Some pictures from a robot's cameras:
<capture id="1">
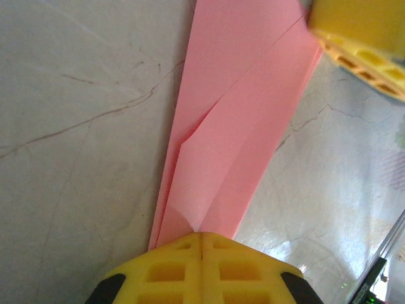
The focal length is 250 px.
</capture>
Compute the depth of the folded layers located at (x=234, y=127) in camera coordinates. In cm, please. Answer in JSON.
{"estimate_cm": 9.1}
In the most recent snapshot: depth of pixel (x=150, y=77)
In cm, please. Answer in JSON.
{"estimate_cm": 6.6}
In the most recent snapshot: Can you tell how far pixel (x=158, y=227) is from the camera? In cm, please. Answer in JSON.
{"estimate_cm": 8.0}
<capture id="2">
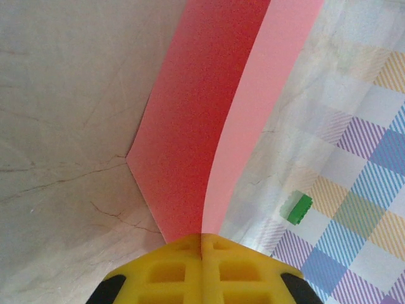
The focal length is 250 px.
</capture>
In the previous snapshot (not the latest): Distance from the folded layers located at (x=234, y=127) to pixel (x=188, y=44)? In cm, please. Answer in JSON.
{"estimate_cm": 3.3}
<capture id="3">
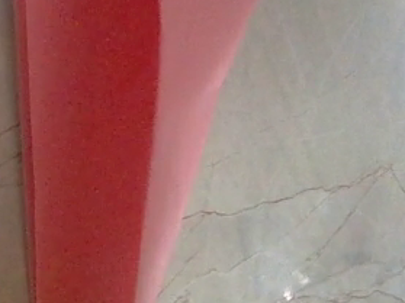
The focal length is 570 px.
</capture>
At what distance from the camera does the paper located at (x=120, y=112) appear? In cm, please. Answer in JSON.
{"estimate_cm": 8.4}
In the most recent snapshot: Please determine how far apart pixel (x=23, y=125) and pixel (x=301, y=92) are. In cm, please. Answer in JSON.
{"estimate_cm": 7.0}
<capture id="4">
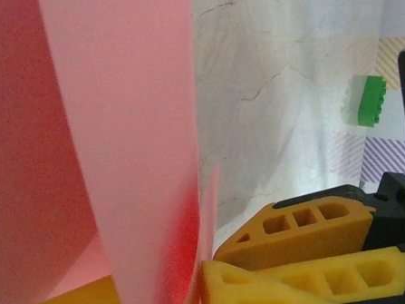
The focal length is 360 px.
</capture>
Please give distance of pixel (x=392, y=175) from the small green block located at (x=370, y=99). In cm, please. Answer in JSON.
{"estimate_cm": 36.8}
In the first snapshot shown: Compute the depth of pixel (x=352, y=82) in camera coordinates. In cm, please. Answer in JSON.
{"estimate_cm": 15.5}
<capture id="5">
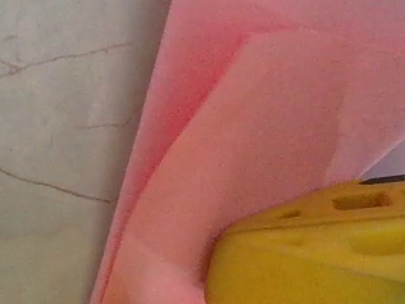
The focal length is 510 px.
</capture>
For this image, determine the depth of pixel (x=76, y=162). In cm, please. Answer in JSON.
{"estimate_cm": 7.1}
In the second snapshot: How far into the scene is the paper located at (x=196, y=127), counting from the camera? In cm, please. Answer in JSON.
{"estimate_cm": 7.4}
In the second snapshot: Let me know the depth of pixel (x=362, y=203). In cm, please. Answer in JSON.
{"estimate_cm": 60.6}
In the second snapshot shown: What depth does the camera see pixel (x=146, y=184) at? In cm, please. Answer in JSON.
{"estimate_cm": 8.7}
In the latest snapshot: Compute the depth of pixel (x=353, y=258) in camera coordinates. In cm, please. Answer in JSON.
{"estimate_cm": 7.7}
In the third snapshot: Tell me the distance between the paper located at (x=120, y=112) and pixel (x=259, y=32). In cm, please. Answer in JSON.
{"estimate_cm": 4.3}
